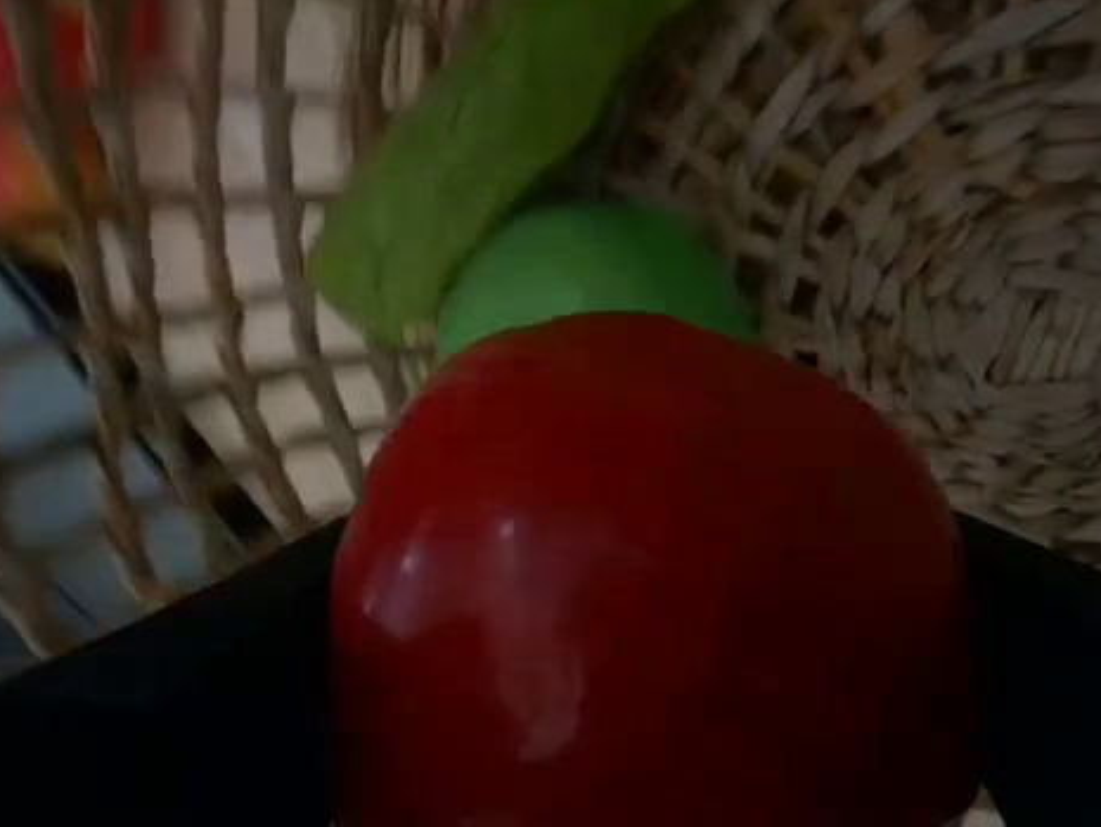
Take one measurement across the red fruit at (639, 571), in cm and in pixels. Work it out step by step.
True size ≈ 6.6 cm
Opposite edges: (337, 571), (960, 571)
Apparent size = 960 − 337 = 623 px
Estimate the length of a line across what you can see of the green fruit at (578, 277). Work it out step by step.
True size ≈ 6.5 cm
Opposite edges: (456, 285), (720, 269)
Apparent size = √((720 − 456)² + (285 − 269)²) = 264 px
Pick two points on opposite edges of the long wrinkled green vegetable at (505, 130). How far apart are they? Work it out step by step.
True size ≈ 3.4 cm
Opposite edges: (439, 75), (550, 167)
Apparent size = √((550 − 439)² + (167 − 75)²) = 144 px
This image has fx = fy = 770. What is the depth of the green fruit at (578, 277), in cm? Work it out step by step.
Distance from the camera = focal length × true size / apparent size = 770 × 6.5 / 264 = 19.0 cm
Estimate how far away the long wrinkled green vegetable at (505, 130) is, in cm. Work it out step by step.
Distance from the camera = focal length × true size / apparent size = 770 × 3.4 / 144 = 18.2 cm
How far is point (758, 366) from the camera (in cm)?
8.3
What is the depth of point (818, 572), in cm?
7.3
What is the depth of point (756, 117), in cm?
19.8
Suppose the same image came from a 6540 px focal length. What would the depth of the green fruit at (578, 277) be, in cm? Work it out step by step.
Distance from the camera = focal length × true size / apparent size = 6540 × 6.5 / 264 = 161.0 cm
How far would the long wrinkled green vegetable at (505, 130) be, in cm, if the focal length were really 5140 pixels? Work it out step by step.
Distance from the camera = focal length × true size / apparent size = 5140 × 3.4 / 144 = 121.4 cm
